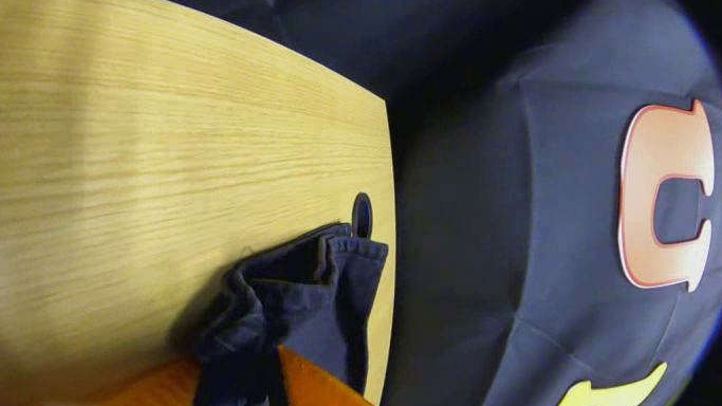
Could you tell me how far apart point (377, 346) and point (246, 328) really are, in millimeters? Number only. 364
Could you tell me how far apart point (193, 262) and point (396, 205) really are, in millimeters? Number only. 389
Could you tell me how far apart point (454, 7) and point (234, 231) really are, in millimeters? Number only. 479
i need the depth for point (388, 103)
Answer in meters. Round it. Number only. 0.48
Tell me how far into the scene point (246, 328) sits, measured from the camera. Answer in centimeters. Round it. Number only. 12
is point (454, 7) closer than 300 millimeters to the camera Nope.
